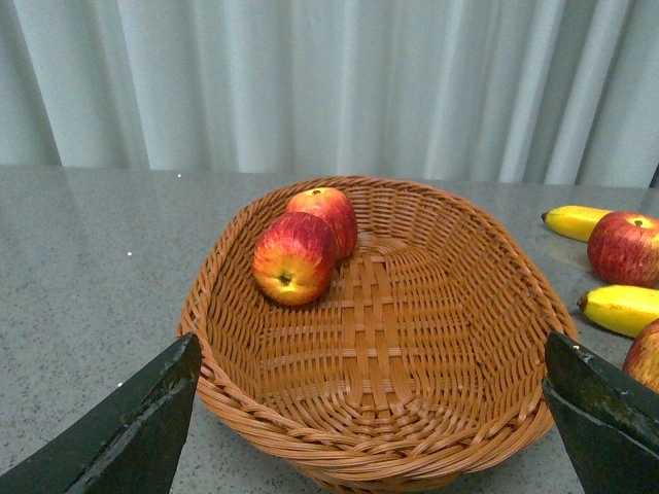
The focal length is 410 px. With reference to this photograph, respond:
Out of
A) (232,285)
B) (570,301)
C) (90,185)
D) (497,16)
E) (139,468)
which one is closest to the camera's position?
(139,468)

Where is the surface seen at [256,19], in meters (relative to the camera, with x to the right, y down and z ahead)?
(-0.101, -0.328, 0.572)

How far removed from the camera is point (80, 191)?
593 mm

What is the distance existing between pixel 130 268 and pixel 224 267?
0.536 feet

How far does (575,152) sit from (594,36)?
0.161 metres

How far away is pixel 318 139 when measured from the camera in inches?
26.54

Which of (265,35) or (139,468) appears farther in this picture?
(265,35)

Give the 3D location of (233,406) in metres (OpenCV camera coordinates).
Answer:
(-0.044, 0.070, 0.186)

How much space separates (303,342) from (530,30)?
0.542m

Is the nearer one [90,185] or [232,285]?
[232,285]

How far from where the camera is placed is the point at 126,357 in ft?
0.998

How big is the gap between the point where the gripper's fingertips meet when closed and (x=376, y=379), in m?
0.183

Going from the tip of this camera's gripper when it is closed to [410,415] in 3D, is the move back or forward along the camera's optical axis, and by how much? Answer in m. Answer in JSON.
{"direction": "forward", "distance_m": 0.145}

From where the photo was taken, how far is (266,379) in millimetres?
272

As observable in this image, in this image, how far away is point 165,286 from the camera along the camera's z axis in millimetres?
385

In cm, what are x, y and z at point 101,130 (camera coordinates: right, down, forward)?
(-37.8, -20.4, 67.6)

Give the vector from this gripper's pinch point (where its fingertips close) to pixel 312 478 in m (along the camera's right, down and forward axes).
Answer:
(-0.017, 0.092, 0.104)

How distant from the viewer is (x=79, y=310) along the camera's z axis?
0.353m

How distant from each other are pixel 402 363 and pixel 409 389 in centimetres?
2.5

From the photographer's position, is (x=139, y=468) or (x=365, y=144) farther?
(x=365, y=144)

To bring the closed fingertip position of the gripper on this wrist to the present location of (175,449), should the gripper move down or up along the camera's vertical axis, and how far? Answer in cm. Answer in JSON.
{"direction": "down", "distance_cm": 2.0}

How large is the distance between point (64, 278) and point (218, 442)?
260mm

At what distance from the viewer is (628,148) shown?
62.7cm

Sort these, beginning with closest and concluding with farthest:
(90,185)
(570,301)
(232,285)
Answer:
(232,285) < (570,301) < (90,185)

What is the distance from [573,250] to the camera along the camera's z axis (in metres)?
0.463

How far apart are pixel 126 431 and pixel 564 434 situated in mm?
90

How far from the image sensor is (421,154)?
667mm
